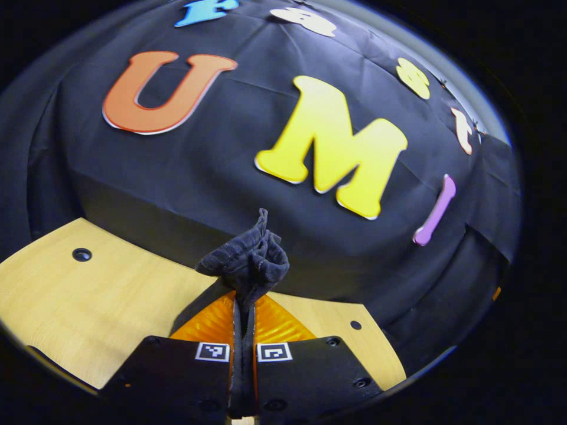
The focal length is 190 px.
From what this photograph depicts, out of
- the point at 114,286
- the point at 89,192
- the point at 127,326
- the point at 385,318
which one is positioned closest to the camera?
the point at 127,326

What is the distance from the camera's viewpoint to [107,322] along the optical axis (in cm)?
15.0

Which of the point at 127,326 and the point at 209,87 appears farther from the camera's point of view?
the point at 209,87

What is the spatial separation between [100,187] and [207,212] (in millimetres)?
293

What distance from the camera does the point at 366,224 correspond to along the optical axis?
0.46 m

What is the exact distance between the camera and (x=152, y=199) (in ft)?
1.08

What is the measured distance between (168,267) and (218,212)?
0.21 metres

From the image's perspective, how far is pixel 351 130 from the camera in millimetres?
380

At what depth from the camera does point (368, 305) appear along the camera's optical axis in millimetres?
624

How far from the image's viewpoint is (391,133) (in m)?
0.40

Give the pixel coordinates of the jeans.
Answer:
(247, 260)

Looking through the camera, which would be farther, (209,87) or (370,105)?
(370,105)

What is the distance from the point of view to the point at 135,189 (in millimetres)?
312

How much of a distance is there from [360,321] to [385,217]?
0.40m

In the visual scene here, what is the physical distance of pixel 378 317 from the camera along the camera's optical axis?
0.66 m

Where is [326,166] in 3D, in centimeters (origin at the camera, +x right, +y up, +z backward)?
(9.6, 11.3, -39.3)

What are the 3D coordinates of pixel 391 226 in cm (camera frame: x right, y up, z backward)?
(31.5, -4.2, -48.2)

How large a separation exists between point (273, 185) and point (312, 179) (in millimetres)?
88
